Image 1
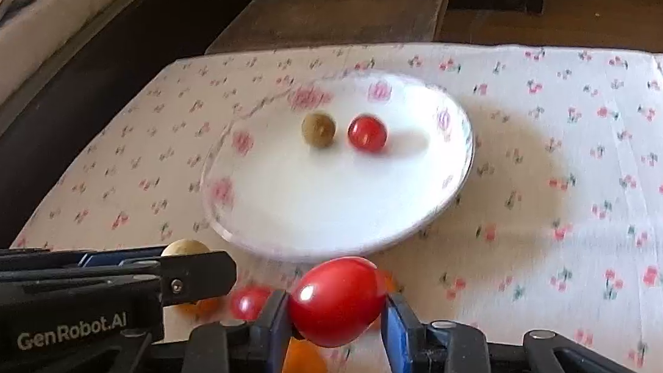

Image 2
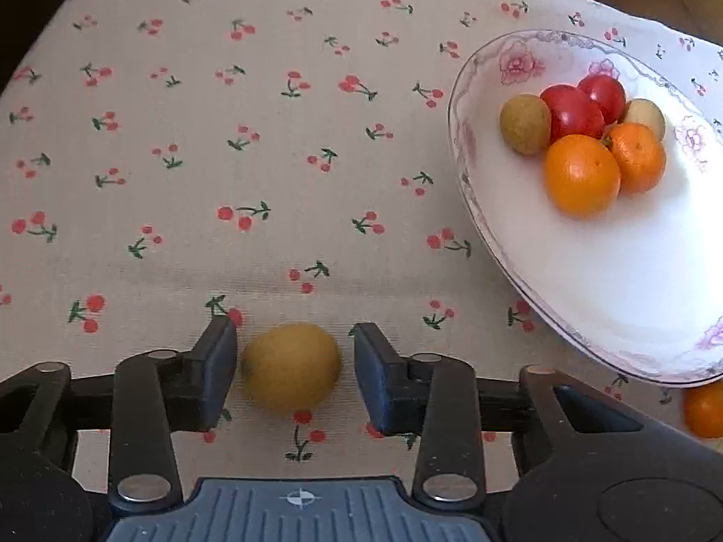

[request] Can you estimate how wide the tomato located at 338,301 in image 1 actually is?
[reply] roughly 0.032 m
